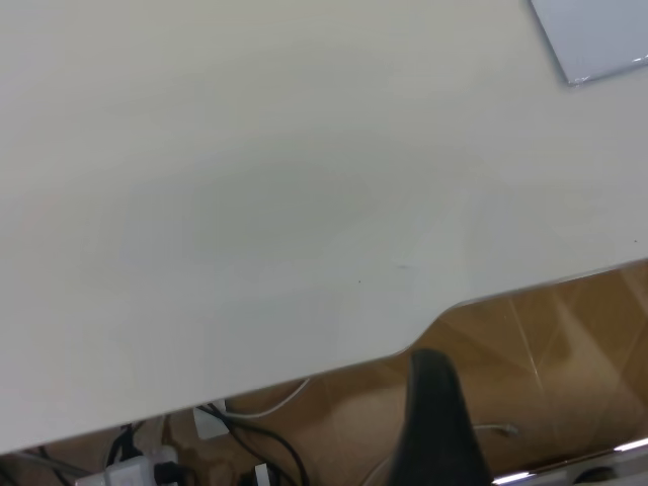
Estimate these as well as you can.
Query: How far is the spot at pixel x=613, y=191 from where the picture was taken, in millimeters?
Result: The distance from the camera to the spot at pixel x=613, y=191 is 476 millimeters.
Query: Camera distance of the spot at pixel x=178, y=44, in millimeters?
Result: Looking through the camera, the spot at pixel x=178, y=44 is about 504 millimeters away.
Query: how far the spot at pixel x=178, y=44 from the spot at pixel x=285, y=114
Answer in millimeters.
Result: A straight line from the spot at pixel x=178, y=44 to the spot at pixel x=285, y=114 would be 106 millimeters long.
